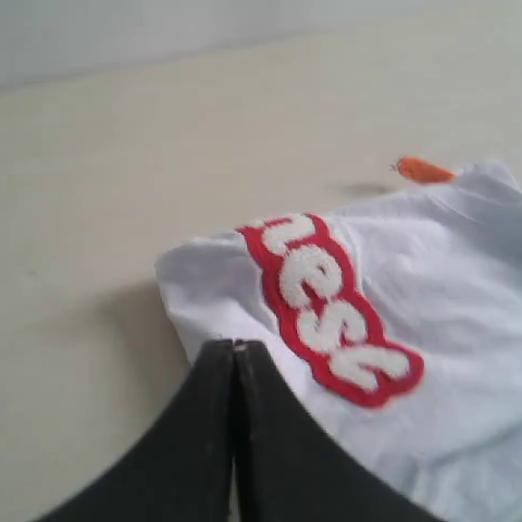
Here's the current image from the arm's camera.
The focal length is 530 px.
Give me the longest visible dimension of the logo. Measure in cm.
13.5 centimeters
